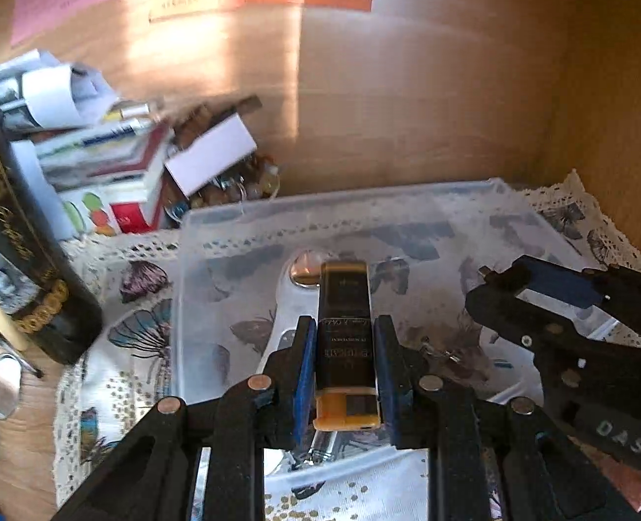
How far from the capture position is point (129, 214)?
19.1 cm

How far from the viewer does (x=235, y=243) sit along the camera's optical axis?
0.23 m

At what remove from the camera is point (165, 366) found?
17.1cm

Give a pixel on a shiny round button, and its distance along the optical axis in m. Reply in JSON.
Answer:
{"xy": [305, 270], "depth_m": 0.193}

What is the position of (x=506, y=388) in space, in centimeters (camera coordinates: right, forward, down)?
(12.4, 16.5, 9.0)

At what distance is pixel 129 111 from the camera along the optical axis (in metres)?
0.19

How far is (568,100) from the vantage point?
276 mm

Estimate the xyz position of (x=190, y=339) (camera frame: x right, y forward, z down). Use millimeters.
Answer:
(-89, 188, 53)

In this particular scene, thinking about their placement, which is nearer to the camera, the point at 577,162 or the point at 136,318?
the point at 136,318

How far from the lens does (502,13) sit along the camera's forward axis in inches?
8.24

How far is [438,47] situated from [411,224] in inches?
7.78

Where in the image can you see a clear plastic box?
(346, 206)

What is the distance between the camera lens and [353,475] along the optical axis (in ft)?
0.44

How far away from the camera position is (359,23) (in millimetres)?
218

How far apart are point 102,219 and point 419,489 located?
27.2 centimetres

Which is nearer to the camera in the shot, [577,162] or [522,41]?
[522,41]

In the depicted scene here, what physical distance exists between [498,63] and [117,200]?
415 mm

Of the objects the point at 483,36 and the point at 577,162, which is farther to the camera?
the point at 577,162

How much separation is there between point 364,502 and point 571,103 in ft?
1.66
